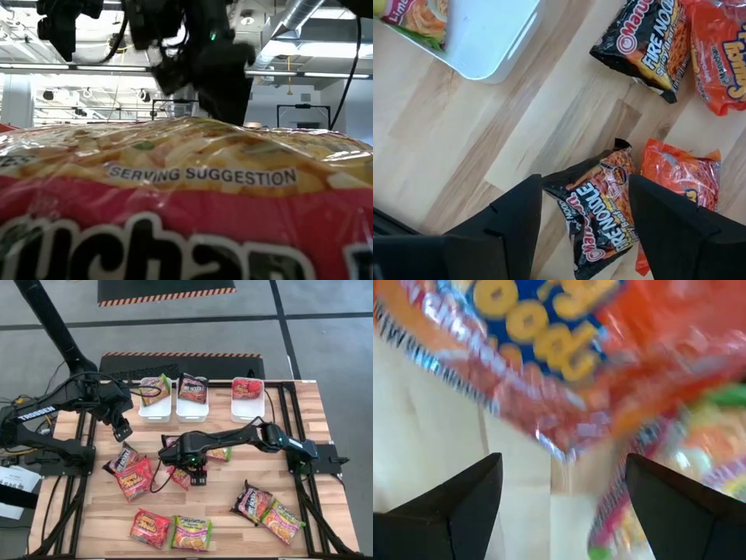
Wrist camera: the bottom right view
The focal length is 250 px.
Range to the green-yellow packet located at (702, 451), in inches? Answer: ~5.8 inches
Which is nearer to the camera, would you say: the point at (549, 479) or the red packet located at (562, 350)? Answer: The red packet located at (562, 350)
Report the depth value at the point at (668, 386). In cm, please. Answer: ~10.4 centimetres
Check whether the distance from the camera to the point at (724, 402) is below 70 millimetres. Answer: No
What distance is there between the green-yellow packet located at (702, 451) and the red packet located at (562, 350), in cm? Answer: ~10.5 centimetres
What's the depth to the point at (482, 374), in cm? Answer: ~10.0 centimetres
